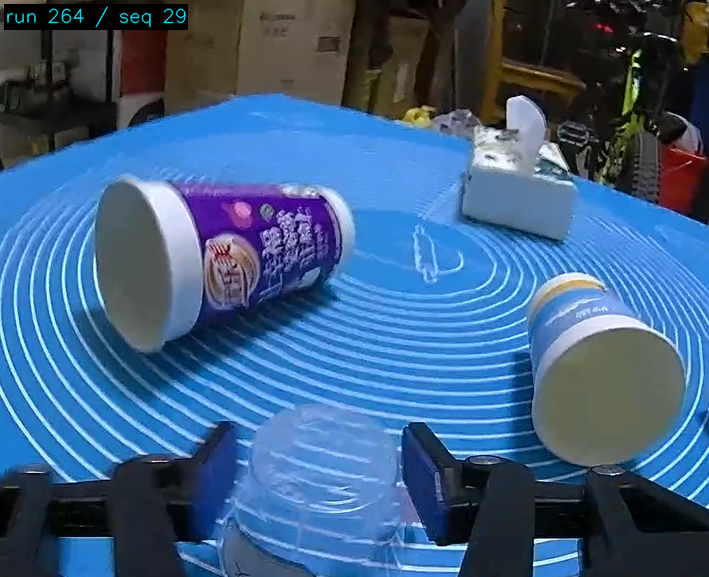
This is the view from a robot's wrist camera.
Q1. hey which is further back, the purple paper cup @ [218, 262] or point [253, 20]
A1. point [253, 20]

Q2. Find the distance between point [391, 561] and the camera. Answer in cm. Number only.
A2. 17

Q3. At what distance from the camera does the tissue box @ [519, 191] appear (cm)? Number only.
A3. 43

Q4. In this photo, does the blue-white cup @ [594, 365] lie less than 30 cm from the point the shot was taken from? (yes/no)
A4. yes

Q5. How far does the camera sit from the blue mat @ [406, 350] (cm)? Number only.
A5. 28

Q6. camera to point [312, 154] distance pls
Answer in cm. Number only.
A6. 54

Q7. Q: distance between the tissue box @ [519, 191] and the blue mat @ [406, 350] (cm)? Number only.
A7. 21

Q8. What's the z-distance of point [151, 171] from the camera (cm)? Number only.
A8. 45

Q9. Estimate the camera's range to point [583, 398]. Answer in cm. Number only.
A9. 21

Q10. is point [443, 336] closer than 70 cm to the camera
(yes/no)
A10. yes

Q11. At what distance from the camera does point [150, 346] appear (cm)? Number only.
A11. 23

